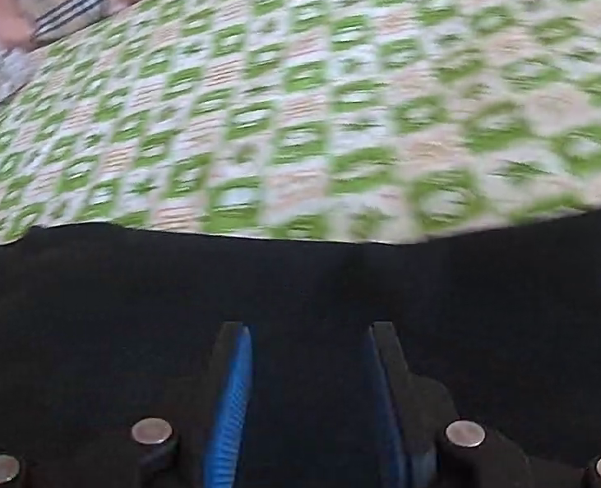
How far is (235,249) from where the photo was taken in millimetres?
250

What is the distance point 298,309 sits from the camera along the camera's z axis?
0.22 m

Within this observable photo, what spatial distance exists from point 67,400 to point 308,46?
347mm

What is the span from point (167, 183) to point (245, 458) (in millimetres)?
223

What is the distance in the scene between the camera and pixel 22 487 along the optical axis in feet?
0.22

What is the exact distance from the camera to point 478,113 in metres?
0.29

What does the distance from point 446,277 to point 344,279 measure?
45 millimetres

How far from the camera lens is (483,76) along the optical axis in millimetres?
319

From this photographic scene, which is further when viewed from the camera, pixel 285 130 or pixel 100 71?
pixel 100 71

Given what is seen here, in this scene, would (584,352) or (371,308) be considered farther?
(371,308)

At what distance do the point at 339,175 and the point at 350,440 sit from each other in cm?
16.5

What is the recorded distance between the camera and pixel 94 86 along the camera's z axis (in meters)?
0.50

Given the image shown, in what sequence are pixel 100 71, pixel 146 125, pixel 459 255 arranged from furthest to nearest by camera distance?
pixel 100 71, pixel 146 125, pixel 459 255

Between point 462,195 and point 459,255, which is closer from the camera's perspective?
point 459,255

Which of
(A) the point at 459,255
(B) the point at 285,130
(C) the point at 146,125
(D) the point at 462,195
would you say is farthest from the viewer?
(C) the point at 146,125

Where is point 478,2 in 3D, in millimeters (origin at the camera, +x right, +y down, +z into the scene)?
(156, -209, 386)

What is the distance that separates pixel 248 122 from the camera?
1.228ft

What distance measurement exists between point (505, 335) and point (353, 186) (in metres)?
0.14

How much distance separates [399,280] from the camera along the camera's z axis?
0.21 meters

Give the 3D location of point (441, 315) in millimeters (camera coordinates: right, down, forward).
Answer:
(55, 28, 193)

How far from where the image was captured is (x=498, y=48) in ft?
1.09

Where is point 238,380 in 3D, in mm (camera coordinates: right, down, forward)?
(-13, 30, 108)
